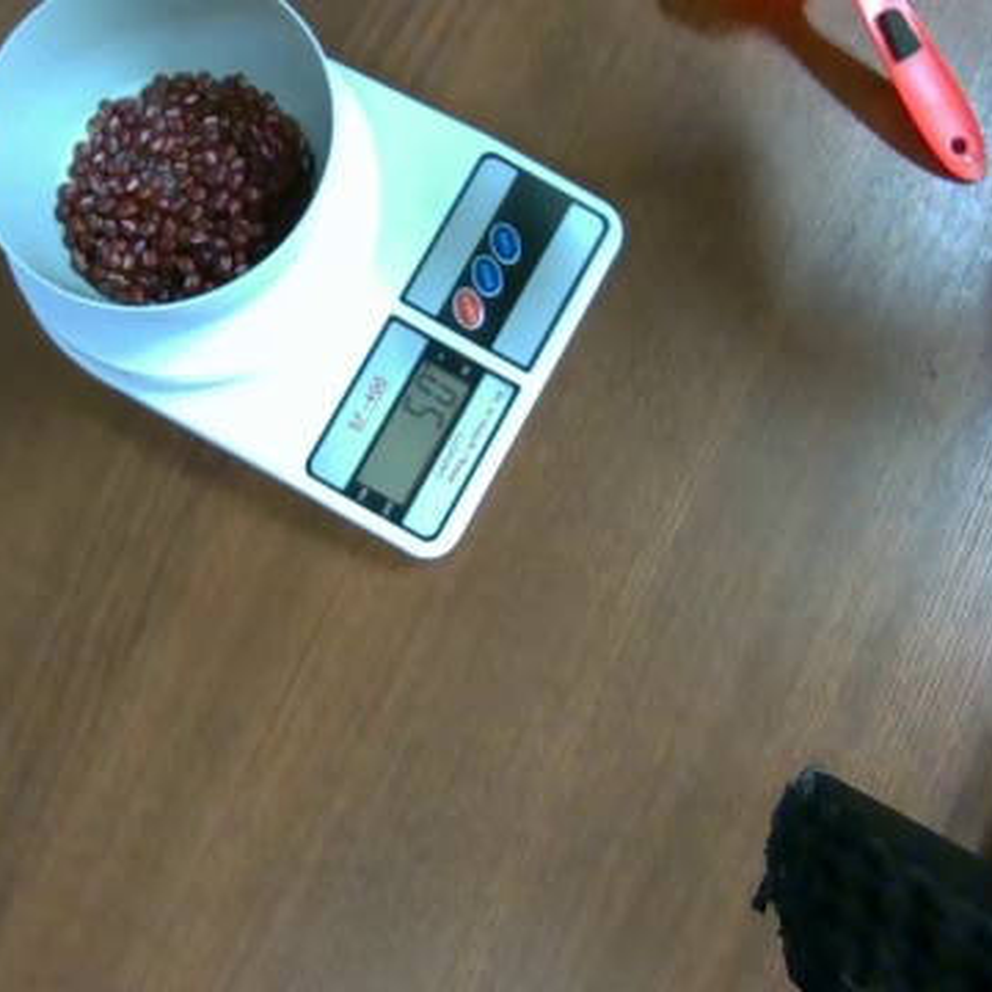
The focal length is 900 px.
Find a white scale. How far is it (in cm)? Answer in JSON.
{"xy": [417, 334], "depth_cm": 33.5}
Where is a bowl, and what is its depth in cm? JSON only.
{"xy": [86, 50], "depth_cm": 31.1}
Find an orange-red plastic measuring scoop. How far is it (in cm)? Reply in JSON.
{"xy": [921, 73], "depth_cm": 33.8}
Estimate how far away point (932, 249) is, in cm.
34.6
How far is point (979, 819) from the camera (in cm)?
31.8
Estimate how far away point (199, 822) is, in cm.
33.8
